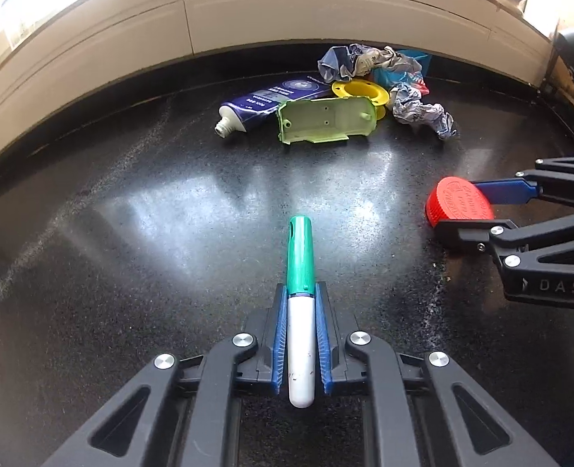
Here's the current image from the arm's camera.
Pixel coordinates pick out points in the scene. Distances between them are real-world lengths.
The distance separating the point at (176, 24) and the point at (267, 378) is roughly 323 mm.
The depth of the point at (267, 378) is 67 mm.
The point at (255, 218) has a depth from the camera of 155 mm.
Measured from the camera, the farther of the point at (114, 50) and the point at (479, 274) is the point at (114, 50).
In terms of distance to the camera, between the point at (301, 378) and the point at (176, 24) the larger belongs to the point at (176, 24).
The depth at the point at (125, 347) is 113 mm.
As the crow flies, the point at (255, 218) to the point at (301, 378) is 96 mm.
The real-world distance between the point at (125, 347) and the point at (114, 50) is approximately 309 mm.
